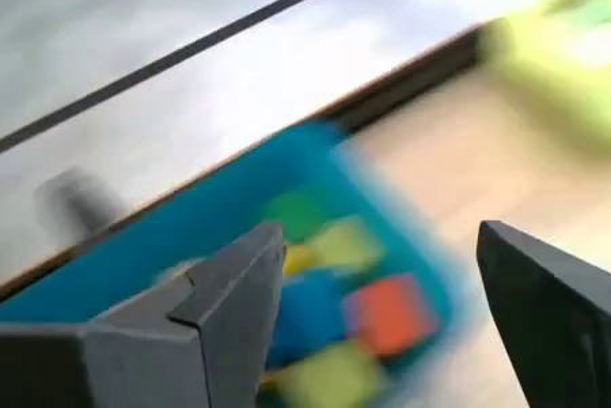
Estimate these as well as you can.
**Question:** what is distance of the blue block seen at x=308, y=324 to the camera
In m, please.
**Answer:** approximately 0.186 m

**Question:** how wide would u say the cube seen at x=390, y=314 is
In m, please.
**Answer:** approximately 0.033 m

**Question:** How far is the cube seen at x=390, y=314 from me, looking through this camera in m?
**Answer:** approximately 0.189 m

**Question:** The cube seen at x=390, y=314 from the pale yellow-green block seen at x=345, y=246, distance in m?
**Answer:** approximately 0.044 m

